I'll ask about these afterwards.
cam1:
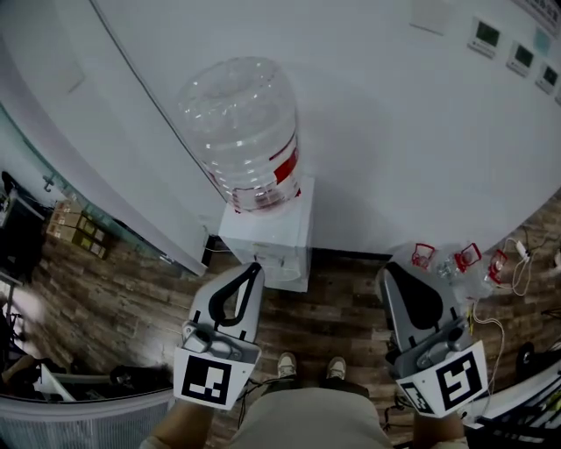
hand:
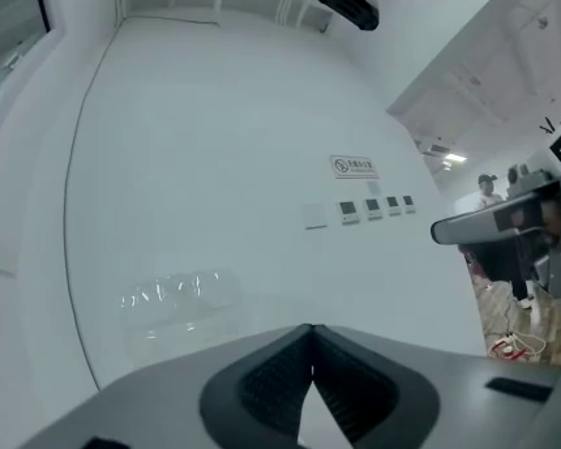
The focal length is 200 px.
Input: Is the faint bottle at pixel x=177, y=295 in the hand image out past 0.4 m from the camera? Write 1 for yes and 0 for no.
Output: 0
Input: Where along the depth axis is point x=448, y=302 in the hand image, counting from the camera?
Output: 0.754 m
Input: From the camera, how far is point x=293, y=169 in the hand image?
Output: 0.731 m
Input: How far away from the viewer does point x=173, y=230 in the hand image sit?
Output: 0.539 m
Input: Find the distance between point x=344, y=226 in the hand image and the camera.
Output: 0.716 m
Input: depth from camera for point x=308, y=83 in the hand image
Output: 0.960 m
